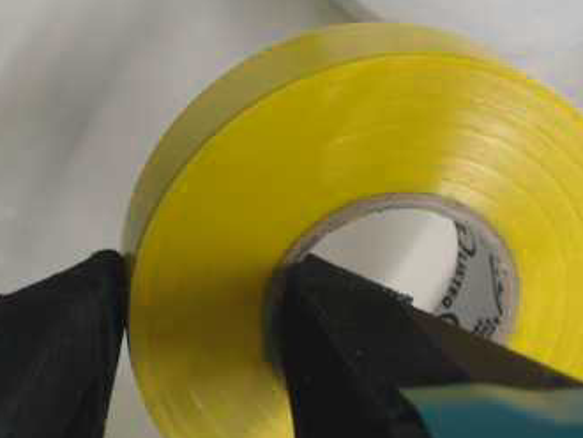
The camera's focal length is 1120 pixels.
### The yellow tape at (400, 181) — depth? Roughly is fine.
14 centimeters

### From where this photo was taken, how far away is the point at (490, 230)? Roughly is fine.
14 centimeters

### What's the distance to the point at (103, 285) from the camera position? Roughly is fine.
14 centimeters

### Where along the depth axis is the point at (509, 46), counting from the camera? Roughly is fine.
19 centimeters

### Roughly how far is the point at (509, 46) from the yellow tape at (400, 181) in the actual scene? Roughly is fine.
6 centimeters

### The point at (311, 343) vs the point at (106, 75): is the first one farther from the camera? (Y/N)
N

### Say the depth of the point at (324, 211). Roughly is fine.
14 centimeters

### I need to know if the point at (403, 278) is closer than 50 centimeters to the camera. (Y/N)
Y

